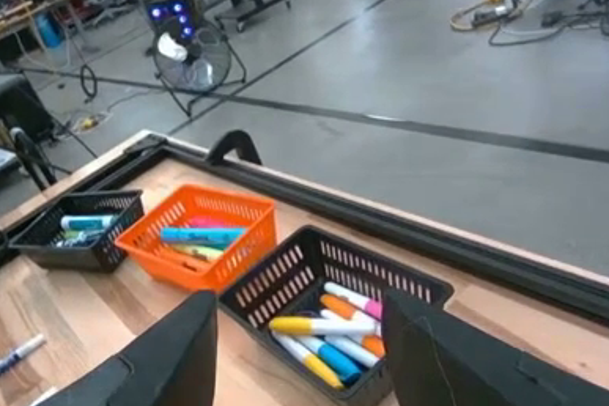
Q1. How far ahead of your fingertips is the black basket at (277, 291), counting only the way the gripper faces?
A1. around 300 mm

